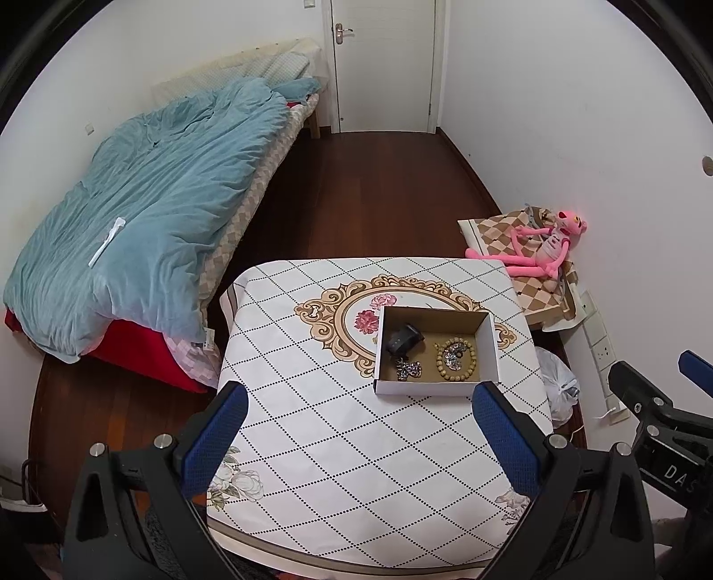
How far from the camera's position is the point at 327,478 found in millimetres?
332

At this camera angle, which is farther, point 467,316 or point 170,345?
point 170,345

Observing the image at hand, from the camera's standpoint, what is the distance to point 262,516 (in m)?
0.291

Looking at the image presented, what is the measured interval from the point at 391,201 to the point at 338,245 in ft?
1.448

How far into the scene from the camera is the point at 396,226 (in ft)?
4.248

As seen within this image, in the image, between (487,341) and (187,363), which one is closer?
(487,341)

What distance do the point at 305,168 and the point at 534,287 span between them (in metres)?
1.555

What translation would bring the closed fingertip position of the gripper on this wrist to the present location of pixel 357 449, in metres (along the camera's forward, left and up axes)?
(0.226, 0.000, -0.176)

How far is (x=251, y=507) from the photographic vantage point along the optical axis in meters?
0.298

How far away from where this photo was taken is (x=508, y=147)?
3.373 feet

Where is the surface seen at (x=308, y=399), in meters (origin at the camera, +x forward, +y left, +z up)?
(0.401, 0.076, -0.149)

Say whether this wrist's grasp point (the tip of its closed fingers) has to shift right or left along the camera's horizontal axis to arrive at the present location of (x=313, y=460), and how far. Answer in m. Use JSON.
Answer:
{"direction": "left", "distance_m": 0.064}

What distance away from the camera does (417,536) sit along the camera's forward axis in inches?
10.76

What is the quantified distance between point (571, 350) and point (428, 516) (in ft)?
2.644

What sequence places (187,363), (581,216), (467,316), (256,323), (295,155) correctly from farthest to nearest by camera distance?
(295,155), (581,216), (187,363), (256,323), (467,316)

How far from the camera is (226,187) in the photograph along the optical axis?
24.49 inches

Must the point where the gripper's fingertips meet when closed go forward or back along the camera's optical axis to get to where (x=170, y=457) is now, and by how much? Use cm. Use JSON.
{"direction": "back", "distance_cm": 7.1}

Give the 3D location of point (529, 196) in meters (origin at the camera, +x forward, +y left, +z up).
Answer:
(0.955, -0.746, 0.462)

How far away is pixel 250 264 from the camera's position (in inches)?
46.11

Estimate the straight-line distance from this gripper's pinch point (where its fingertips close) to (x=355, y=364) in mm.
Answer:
311

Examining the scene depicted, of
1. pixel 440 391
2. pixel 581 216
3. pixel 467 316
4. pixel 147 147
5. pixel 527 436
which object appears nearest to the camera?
pixel 527 436

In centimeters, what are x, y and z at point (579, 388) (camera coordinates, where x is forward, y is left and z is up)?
(60.8, -68.1, -26.3)

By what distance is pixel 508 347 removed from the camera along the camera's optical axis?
437 millimetres

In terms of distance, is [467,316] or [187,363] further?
[187,363]

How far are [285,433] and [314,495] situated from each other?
10.4 cm

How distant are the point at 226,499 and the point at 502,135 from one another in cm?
166.0

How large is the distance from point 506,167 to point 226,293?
1344 mm
